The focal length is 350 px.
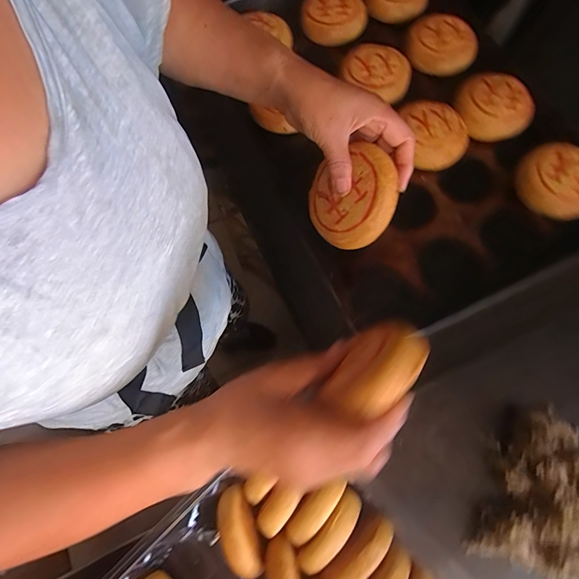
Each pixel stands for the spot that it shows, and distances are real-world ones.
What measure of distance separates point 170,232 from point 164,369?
0.629 feet

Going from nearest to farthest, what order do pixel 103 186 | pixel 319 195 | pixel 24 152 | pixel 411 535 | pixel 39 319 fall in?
1. pixel 24 152
2. pixel 39 319
3. pixel 103 186
4. pixel 319 195
5. pixel 411 535

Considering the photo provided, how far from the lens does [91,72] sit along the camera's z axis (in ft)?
0.708

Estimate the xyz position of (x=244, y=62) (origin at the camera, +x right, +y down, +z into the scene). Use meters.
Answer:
(-0.043, -0.216, 0.335)

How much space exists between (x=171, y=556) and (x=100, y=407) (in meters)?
0.266

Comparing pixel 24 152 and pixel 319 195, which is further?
pixel 319 195

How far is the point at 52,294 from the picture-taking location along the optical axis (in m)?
0.202

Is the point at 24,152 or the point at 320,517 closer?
the point at 24,152

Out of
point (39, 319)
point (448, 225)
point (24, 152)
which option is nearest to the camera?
point (24, 152)

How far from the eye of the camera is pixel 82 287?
8.62 inches

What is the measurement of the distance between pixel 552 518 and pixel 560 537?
0.070 feet

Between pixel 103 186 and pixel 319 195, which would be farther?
pixel 319 195

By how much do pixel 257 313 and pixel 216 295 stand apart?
79.2 centimetres

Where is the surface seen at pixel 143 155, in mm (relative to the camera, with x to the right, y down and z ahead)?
(-109, -100, 262)

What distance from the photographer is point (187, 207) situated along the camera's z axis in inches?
12.16

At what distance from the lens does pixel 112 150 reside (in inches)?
9.18

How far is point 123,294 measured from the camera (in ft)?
0.815

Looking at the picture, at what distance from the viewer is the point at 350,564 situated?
1.351 feet

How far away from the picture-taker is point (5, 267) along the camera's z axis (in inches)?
7.07

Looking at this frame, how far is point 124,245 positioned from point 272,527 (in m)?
0.385

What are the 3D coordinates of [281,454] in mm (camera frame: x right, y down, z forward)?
(-5, 105, 223)

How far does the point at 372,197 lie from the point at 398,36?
1.322ft

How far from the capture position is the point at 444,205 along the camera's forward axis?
471mm
